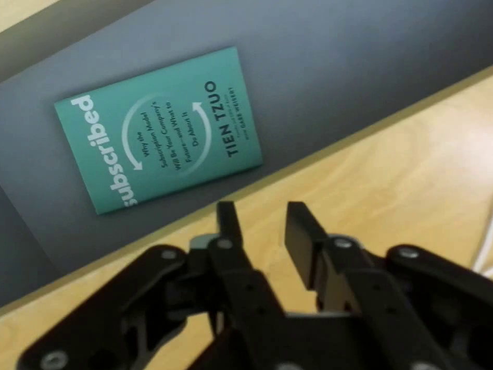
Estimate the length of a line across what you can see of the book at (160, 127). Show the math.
Actual size ~ 14.4 cm
Edges: (144, 74), (180, 190)
Size in pixels = sqrt((180 - 144)**2 + (190 - 74)**2) = 121 px
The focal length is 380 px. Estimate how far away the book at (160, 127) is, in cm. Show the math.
Depth = focal length * actual size / size in pixels = 380 * 14.4 / 121 = 45.2 cm
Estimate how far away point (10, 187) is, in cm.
47.6
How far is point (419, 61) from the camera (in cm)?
46.0
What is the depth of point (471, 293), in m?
0.101
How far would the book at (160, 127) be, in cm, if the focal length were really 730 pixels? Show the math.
Depth = focal length * actual size / size in pixels = 730 * 14.4 / 121 = 86.9 cm
